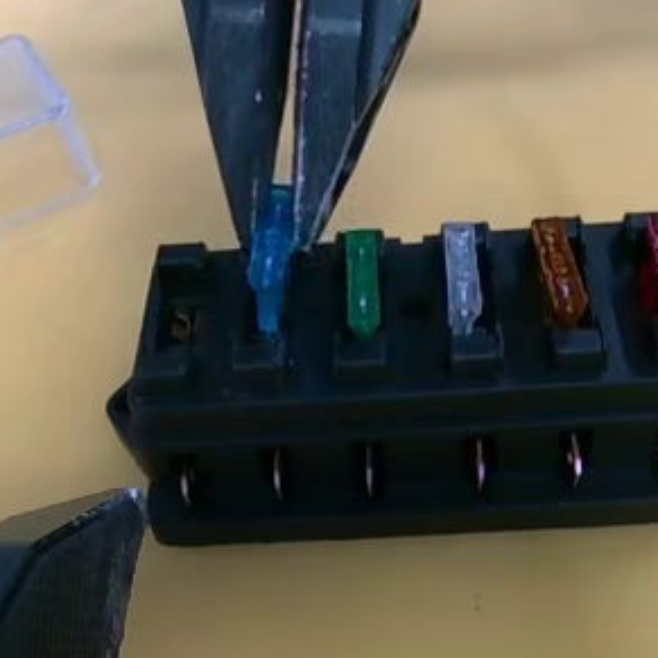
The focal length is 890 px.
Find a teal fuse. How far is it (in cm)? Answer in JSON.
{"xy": [272, 267], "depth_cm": 13.3}
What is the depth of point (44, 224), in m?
0.202
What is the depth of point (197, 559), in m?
0.152
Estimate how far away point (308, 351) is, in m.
0.139
